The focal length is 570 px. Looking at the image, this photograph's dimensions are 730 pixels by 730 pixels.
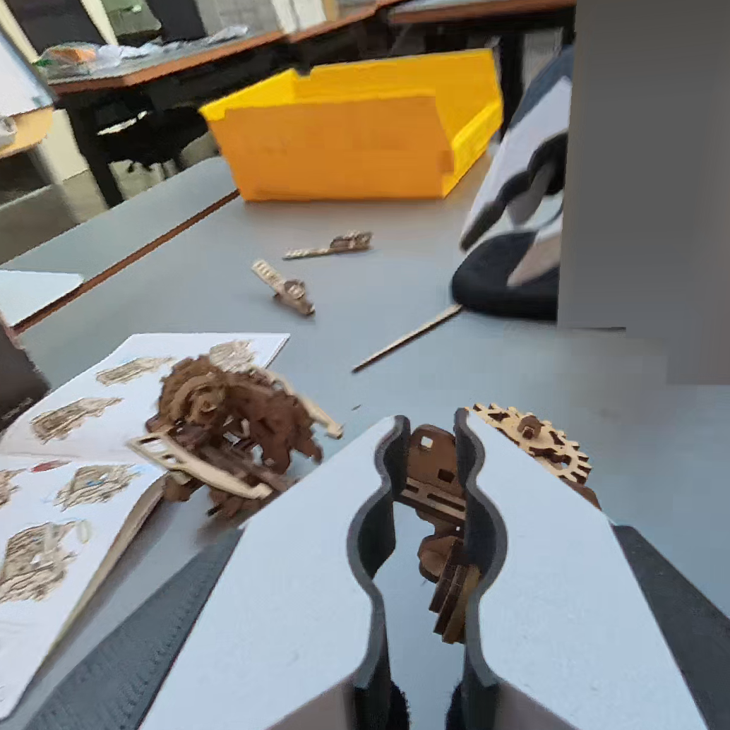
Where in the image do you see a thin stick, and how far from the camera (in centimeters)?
(404, 339), 42.4 centimeters

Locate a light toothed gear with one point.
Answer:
(547,445)

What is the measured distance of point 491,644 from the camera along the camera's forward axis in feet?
0.222

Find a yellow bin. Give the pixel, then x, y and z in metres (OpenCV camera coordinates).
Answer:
[353, 129], at (-0.005, -0.237, 0.659)

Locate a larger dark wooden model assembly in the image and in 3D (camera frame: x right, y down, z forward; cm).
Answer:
(235,437), at (-6.9, 4.3, 32.2)

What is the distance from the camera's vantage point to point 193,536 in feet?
0.960

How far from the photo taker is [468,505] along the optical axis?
0.332ft

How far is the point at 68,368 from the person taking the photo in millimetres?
478

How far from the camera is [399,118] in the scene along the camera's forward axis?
63.0cm

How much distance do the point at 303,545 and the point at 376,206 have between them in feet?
2.059

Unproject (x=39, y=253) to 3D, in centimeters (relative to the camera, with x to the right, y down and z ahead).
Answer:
(-36.6, -11.6, 74.5)

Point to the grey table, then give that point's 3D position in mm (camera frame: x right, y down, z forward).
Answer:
(492,349), at (90, -8, 391)

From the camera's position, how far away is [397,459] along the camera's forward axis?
0.124m

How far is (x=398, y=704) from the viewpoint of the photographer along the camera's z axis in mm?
193

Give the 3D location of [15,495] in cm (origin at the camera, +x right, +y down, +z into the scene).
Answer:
(-18.8, 7.5, 32.9)

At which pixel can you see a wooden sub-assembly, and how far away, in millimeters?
(437,477), 146 millimeters

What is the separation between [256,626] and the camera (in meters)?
0.075
